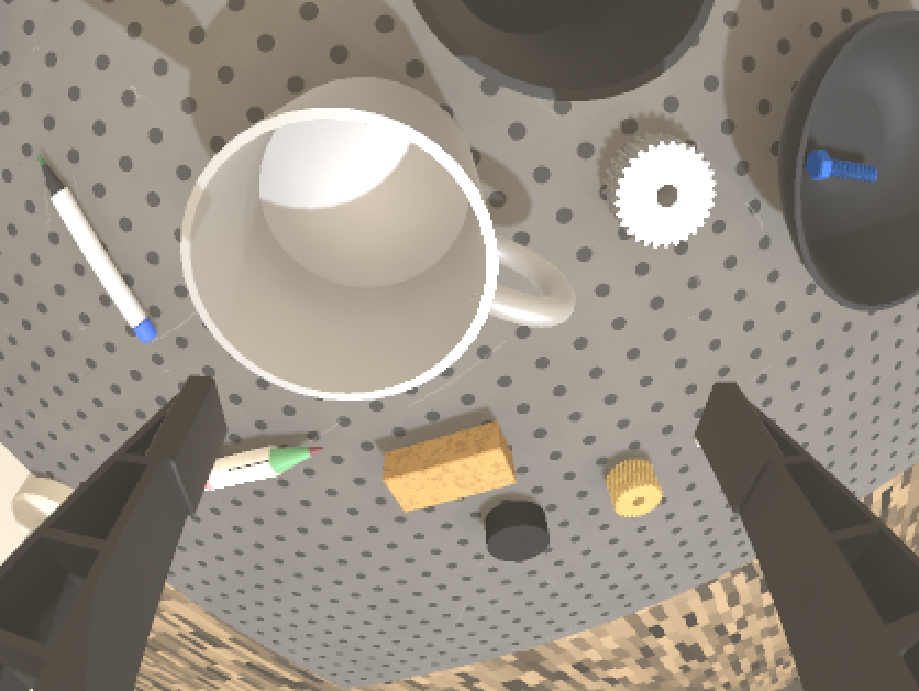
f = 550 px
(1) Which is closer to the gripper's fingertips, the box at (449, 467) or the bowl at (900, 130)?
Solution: box
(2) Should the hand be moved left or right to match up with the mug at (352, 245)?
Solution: left
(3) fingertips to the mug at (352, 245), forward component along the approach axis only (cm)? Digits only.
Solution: 12.0
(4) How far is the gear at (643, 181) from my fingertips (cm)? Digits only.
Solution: 13.2
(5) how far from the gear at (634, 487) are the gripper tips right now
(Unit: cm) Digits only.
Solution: 20.7
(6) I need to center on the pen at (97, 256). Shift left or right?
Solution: left
